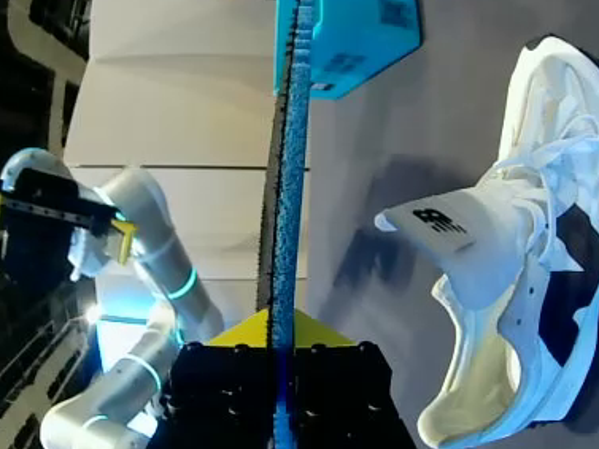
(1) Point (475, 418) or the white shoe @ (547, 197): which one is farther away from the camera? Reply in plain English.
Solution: Farther: point (475, 418)
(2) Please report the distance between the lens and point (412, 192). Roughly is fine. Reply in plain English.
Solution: 44 cm or so.
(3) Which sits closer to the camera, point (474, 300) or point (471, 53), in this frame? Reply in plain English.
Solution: Point (474, 300) is nearer the lens.
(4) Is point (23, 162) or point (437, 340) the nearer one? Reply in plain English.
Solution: Point (23, 162) sits closer.
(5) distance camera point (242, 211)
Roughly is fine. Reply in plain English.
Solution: Depth: 178 cm.
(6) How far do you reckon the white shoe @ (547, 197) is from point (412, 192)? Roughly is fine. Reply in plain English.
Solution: 30 cm
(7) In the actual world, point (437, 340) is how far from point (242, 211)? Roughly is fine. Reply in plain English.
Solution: About 151 cm, straight-line.
